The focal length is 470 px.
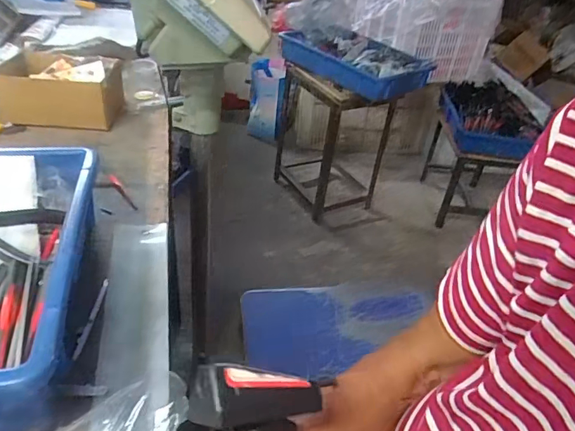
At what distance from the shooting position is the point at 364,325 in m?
1.10

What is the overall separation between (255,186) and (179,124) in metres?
1.01

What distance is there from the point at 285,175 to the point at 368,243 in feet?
1.39

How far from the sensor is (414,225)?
164.8cm

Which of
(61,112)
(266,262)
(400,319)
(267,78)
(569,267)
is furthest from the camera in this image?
(267,78)

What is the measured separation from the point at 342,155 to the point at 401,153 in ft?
0.94

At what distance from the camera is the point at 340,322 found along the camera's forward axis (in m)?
1.10

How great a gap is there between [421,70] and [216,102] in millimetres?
919

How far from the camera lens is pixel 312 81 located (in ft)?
4.62

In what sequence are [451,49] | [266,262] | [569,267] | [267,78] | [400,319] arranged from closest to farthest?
[569,267], [400,319], [266,262], [451,49], [267,78]

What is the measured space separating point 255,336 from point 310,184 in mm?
817

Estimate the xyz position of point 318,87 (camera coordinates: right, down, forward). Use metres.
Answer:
(0.093, -0.382, 1.397)

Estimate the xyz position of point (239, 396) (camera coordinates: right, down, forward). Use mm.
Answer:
(-24, 93, 244)

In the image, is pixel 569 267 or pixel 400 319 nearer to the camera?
pixel 569 267

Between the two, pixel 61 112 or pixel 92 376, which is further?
pixel 61 112

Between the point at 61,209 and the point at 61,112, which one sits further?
the point at 61,112

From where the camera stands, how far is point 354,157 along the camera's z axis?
1.92 metres

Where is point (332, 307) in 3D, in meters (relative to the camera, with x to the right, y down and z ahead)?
(0.108, 0.222, 1.138)

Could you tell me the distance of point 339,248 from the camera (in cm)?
151.4

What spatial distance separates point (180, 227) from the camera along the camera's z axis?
57.41 inches

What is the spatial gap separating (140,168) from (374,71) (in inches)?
34.23

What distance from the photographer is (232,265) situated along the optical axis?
1404 mm

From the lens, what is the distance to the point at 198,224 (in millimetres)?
1495
